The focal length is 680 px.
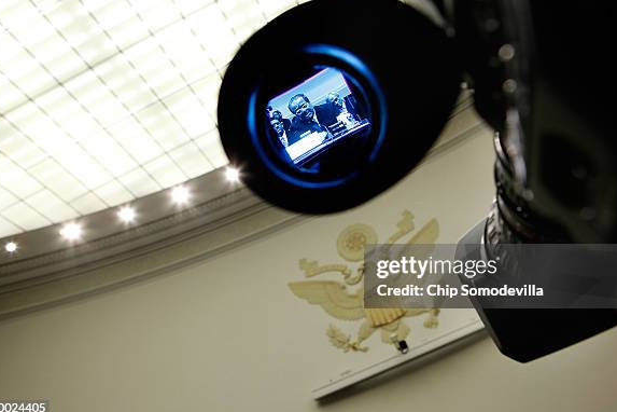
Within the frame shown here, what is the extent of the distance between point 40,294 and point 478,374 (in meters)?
5.45

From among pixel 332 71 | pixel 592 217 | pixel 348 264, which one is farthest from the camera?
pixel 348 264

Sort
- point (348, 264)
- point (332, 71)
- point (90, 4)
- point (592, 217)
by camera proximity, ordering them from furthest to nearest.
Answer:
1. point (348, 264)
2. point (90, 4)
3. point (332, 71)
4. point (592, 217)

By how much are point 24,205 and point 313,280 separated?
3529mm

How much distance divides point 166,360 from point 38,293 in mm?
2135

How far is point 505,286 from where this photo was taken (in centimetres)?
179

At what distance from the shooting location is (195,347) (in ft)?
25.3

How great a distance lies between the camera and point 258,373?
24.0ft

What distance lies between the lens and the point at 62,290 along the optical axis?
8.60m

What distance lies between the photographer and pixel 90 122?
24.3 feet

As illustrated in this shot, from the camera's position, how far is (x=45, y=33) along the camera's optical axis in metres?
6.52

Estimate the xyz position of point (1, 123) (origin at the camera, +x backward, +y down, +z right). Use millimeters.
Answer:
(-7127, -860, -3203)

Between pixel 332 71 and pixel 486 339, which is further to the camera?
pixel 486 339

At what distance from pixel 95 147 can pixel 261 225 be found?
2.11m

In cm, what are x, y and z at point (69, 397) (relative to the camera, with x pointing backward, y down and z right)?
(-788, 220, -275)

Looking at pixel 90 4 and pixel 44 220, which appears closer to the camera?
pixel 90 4

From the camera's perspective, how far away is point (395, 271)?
24.2ft

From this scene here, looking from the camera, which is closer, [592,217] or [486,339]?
[592,217]

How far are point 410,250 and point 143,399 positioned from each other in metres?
3.36

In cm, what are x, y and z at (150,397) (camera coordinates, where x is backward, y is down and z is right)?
(-756, 211, -175)

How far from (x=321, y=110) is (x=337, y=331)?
622 centimetres

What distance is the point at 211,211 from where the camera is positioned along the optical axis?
836 centimetres

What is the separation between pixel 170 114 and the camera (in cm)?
756
